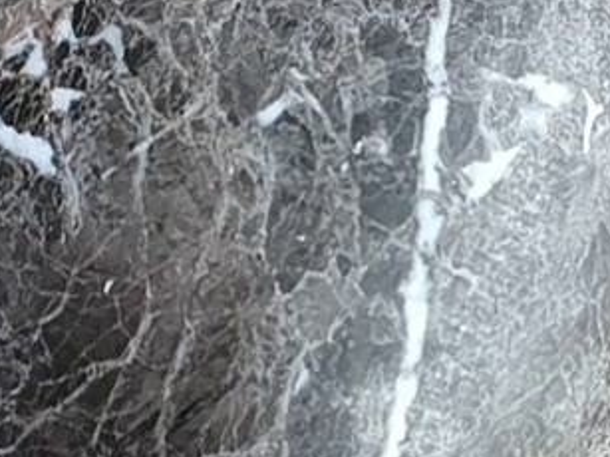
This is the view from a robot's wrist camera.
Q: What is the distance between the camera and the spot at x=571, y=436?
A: Somewhere near 17.3 centimetres.
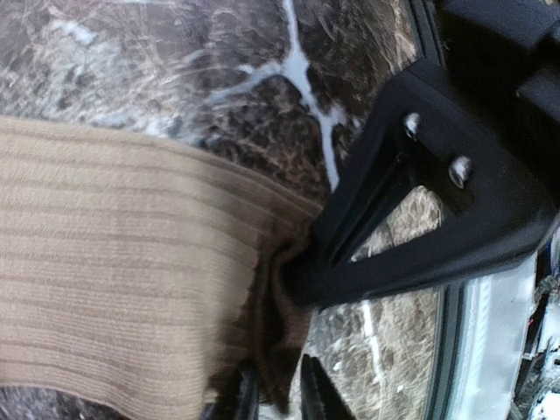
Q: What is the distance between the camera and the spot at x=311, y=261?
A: Somewhere near 9.5 centimetres.
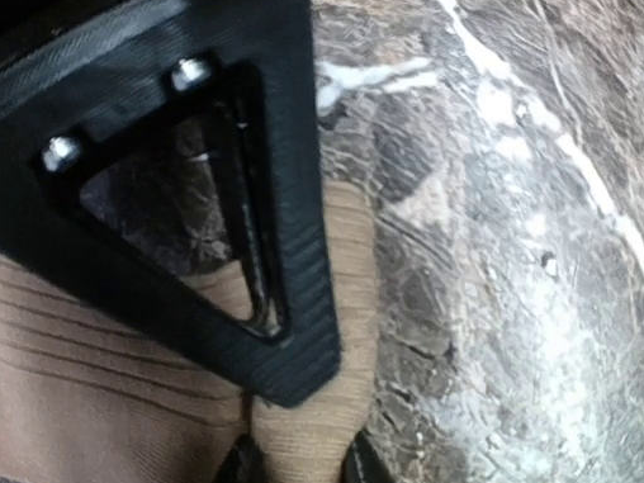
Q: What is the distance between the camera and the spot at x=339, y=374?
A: Somewhere near 9.0 centimetres.
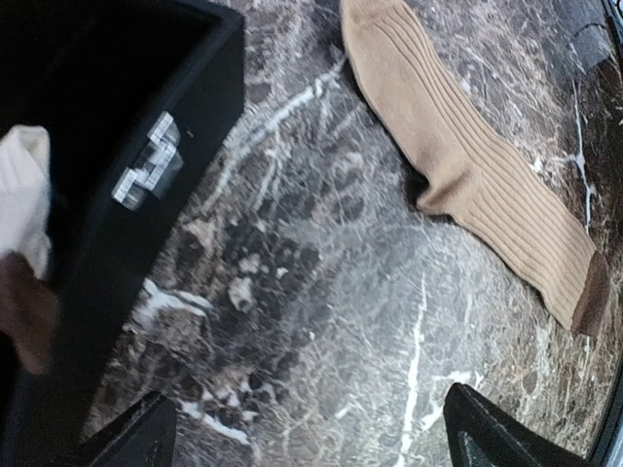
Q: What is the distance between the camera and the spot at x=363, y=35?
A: Somewhere near 18.4 centimetres.
